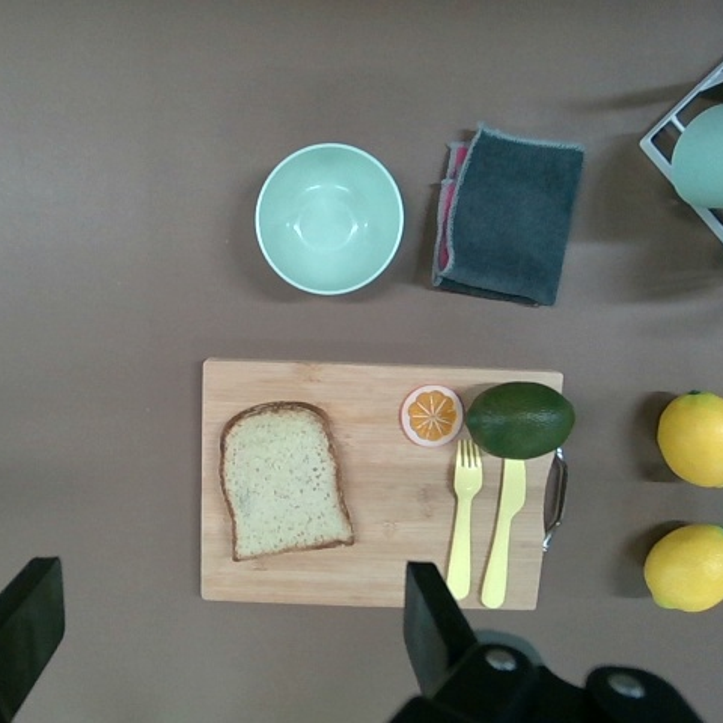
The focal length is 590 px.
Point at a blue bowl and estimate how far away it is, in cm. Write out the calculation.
Pixel: (329, 219)
Opposite edges: (276, 272), (383, 165)
Size in pixels = √((383 − 276)² + (272 − 165)²) = 151 px
Actual size ≈ 12.2 cm
Distance = focal length × actual size ÷ size in pixels = 590 × 12.2 ÷ 151 = 47.7 cm
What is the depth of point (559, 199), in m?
0.507
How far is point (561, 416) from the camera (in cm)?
48.0
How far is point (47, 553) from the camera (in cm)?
58.2
